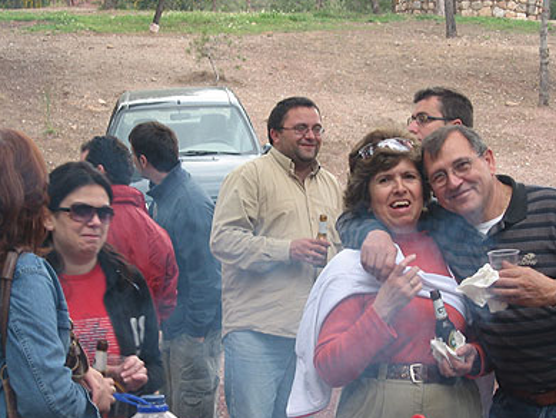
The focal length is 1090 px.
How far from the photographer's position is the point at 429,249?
3.94 meters

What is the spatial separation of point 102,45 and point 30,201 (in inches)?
814

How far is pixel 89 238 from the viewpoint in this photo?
420 cm

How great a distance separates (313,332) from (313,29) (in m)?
23.2

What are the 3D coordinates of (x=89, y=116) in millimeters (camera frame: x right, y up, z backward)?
(-3170, 1549, -18408)

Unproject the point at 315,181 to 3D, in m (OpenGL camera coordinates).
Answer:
(0.20, 0.15, -5.70)

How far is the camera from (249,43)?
24.1m

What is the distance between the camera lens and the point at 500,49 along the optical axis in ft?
80.8

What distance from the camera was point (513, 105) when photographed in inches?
817

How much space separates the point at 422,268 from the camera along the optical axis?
151 inches

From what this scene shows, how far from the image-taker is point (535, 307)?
356 centimetres

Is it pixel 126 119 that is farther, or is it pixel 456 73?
pixel 456 73

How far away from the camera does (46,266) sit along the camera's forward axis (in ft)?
11.2

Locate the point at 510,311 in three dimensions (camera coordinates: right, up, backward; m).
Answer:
(0.80, -0.35, -3.70)

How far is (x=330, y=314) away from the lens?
3759 millimetres

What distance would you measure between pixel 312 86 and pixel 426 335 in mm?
17808

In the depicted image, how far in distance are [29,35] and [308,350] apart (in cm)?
2238

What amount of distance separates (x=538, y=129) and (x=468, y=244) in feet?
52.2

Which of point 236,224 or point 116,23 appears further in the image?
point 116,23

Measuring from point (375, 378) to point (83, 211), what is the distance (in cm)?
130

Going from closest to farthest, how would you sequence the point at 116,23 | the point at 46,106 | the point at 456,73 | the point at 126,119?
the point at 126,119 < the point at 46,106 < the point at 456,73 < the point at 116,23

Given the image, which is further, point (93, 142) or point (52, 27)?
point (52, 27)

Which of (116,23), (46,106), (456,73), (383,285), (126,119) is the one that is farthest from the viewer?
(116,23)
